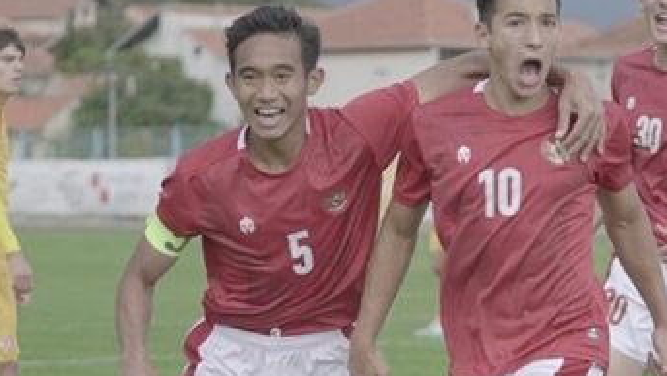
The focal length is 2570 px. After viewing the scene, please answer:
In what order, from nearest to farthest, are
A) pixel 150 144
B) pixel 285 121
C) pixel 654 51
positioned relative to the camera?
pixel 285 121 → pixel 654 51 → pixel 150 144

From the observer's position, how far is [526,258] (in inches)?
329

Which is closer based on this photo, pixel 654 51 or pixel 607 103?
pixel 607 103

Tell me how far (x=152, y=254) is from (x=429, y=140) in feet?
3.26

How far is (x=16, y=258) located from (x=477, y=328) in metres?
5.01

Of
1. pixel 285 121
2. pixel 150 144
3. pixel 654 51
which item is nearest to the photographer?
pixel 285 121

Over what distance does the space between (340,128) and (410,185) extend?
0.30 metres

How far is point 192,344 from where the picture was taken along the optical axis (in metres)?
8.65

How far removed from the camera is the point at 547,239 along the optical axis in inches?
330

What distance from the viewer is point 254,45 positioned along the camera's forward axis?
326 inches

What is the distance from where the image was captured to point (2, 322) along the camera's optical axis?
13434 mm

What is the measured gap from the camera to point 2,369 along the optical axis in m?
13.5

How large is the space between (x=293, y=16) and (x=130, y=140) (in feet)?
204

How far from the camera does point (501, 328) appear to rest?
8.42 metres

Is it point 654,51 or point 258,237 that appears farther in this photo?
point 654,51

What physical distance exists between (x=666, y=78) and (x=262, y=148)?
3307 mm

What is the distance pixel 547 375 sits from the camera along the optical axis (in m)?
8.28

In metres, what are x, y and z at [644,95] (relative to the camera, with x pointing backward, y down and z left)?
(-11.23, -0.40, -1.36)

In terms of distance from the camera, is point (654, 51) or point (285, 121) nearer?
point (285, 121)

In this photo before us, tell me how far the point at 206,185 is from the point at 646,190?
3.47 meters

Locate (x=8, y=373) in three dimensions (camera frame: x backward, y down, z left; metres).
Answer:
(-13.56, 0.97, 1.70)

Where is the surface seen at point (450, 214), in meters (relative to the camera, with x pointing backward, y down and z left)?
(-8.40, 0.09, -0.38)

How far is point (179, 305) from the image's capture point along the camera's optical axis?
30609 millimetres
